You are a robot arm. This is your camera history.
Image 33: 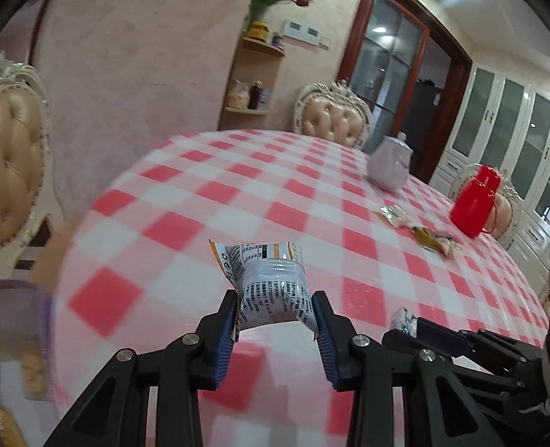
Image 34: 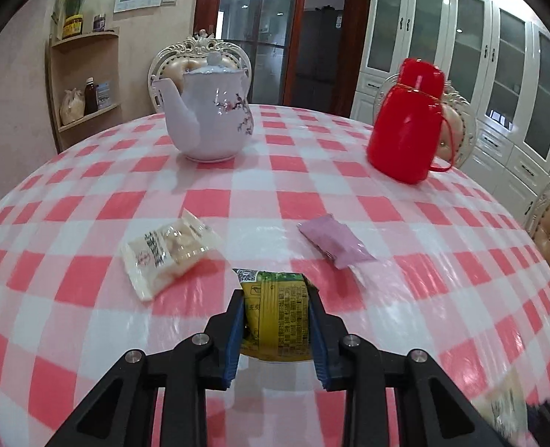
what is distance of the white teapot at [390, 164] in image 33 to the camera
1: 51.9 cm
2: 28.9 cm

1

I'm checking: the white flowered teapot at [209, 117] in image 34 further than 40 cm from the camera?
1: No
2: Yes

1

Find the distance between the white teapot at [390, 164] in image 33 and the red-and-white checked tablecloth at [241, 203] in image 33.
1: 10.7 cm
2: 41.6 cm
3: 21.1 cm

2

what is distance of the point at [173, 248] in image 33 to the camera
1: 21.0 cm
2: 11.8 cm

1

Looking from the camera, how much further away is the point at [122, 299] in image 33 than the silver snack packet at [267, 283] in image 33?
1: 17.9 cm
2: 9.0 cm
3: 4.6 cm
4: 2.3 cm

3

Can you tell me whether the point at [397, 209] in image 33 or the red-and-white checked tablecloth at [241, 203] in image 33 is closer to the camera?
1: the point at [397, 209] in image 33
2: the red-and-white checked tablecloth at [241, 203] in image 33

2

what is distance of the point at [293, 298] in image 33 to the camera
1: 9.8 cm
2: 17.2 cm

1

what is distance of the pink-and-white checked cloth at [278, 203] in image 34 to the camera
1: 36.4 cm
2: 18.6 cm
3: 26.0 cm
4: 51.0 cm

3

